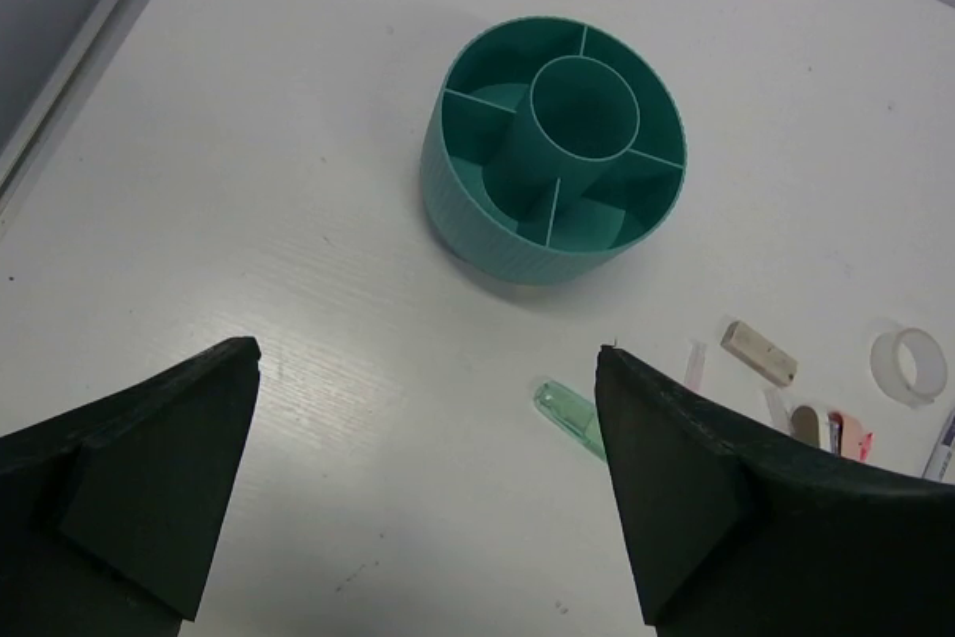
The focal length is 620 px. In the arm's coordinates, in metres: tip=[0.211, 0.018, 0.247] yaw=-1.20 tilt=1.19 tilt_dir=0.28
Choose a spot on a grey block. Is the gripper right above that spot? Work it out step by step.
Grey block: pixel (757, 354)
Spot straight below the gripper: (348, 428)
Error right in the picture ≈ 0.281 m
Error up in the picture ≈ 0.055 m
Picture right, in the arm's axes = (cos(yaw), sin(yaw)) = (cos(-1.20), sin(-1.20)) = (0.362, -0.932)
Picture up, in the arm's axes = (-sin(yaw), cos(yaw)) = (0.932, 0.362)
Move = error right · picture right + error up · picture up = 0.281 · (0.362, -0.932) + 0.055 · (0.932, 0.362) = (0.153, -0.242) m
Target = tip + move = (0.211, 0.018) + (0.153, -0.242) = (0.364, -0.224) m
Length of the move = √(0.153² + (-0.242)²) = 0.286 m
Lined up (within 0.02 m)? 0.286 ≥ 0.02, so no
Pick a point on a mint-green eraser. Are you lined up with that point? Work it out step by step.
Mint-green eraser: pixel (567, 414)
Spot straight below the gripper: (348, 428)
Error right in the picture ≈ 0.137 m
Error up in the picture ≈ 0.011 m
Picture right, in the arm's axes = (cos(yaw), sin(yaw)) = (cos(-1.20), sin(-1.20)) = (0.362, -0.932)
Picture up, in the arm's axes = (-sin(yaw), cos(yaw)) = (0.932, 0.362)
Move = error right · picture right + error up · picture up = 0.137 · (0.362, -0.932) + 0.011 · (0.932, 0.362) = (0.060, -0.124) m
Target = tip + move = (0.211, 0.018) + (0.060, -0.124) = (0.271, -0.106) m
Length of the move = √(0.060² + (-0.124)²) = 0.138 m
Lined up (within 0.02 m)? 0.138 ≥ 0.02, so no
